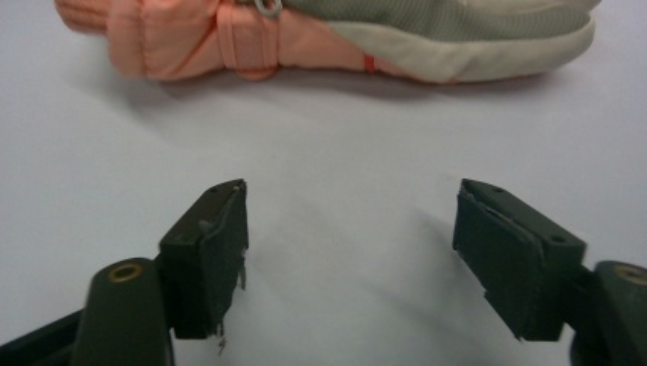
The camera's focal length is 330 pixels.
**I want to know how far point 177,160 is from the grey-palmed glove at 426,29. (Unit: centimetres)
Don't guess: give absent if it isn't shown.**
11.0cm

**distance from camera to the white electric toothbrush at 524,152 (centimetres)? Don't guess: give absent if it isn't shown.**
absent

